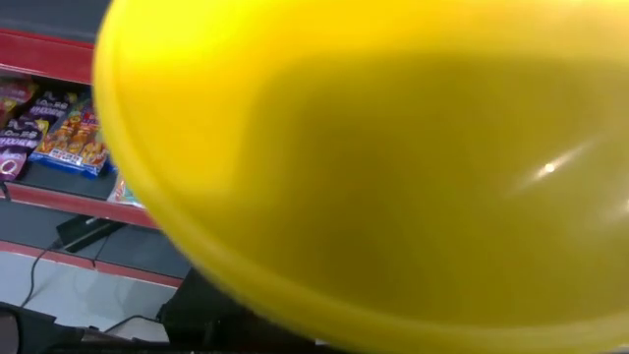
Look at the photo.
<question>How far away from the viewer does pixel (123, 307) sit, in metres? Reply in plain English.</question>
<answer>The estimated depth of pixel (123, 307) from the camera is 1.061 metres.</answer>
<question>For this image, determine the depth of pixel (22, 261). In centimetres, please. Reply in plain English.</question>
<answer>From the lens, pixel (22, 261) is about 110.8 centimetres away.</answer>
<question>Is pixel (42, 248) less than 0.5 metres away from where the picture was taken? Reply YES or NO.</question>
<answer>NO.</answer>
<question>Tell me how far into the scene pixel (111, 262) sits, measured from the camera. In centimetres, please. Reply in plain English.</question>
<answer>The range from the camera to pixel (111, 262) is 102.9 centimetres.</answer>
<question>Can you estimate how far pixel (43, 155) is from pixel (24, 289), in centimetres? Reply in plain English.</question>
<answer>The estimated distance from pixel (43, 155) to pixel (24, 289) is 69.6 centimetres.</answer>
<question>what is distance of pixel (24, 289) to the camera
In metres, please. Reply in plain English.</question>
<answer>Pixel (24, 289) sits 1.077 metres from the camera.</answer>
